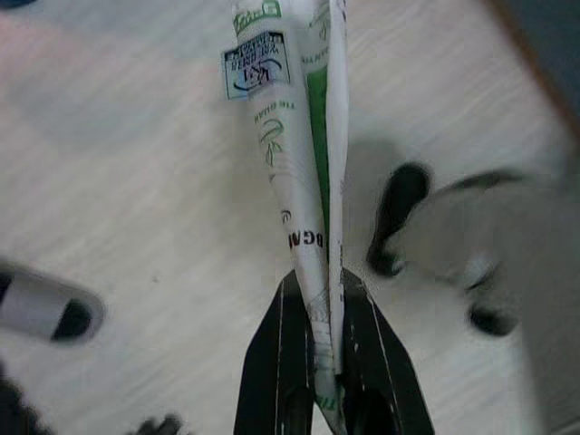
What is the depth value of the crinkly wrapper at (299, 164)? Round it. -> 3 inches
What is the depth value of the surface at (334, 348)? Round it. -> 3 inches
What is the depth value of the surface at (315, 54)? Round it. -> 4 inches
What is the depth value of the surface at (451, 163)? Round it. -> 23 inches
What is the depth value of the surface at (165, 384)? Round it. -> 25 inches
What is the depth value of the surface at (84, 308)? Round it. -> 24 inches
